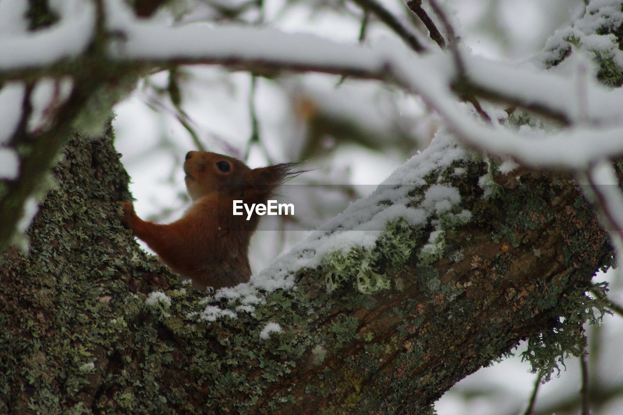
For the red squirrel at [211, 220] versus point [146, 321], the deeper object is the red squirrel at [211, 220].
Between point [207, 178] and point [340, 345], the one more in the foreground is point [340, 345].
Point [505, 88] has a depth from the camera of 32.2 cm.
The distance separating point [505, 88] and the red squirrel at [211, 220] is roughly 32.4 cm.
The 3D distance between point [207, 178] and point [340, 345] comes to 27.7 cm.
